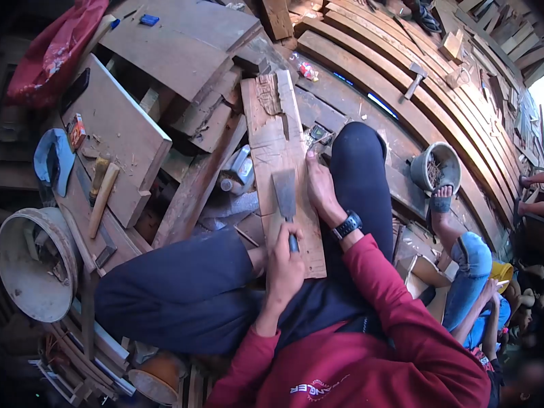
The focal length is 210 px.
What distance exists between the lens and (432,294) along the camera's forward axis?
1.768 ft

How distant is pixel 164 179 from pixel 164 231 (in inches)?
21.64

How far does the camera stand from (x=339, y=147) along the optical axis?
426mm

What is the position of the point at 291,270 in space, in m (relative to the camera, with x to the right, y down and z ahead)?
(0.031, 0.107, 0.326)

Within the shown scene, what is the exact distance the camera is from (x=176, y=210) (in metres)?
0.582

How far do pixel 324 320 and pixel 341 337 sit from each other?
66mm

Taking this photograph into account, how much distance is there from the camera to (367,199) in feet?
1.267

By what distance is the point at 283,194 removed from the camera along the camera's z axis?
405 mm

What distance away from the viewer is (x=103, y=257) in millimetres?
386

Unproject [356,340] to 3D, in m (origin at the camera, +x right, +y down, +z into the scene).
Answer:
(0.157, 0.254, 0.306)

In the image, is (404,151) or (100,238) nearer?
(100,238)

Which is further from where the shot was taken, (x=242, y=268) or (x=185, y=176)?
(x=185, y=176)

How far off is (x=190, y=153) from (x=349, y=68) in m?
0.856

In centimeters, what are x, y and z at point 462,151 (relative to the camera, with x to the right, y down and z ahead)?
(112.0, -32.1, 82.0)

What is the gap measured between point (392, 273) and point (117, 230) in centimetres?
58.4

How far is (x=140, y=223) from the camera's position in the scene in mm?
1037

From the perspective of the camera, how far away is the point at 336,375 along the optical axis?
0.720 ft

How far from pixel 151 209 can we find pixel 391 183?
126.4cm

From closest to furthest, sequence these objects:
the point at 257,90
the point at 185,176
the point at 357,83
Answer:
the point at 257,90 < the point at 185,176 < the point at 357,83

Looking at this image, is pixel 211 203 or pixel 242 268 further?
pixel 211 203

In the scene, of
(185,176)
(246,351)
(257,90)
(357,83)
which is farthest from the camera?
(357,83)

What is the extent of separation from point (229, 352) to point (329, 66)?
1233mm

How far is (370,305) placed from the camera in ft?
1.250
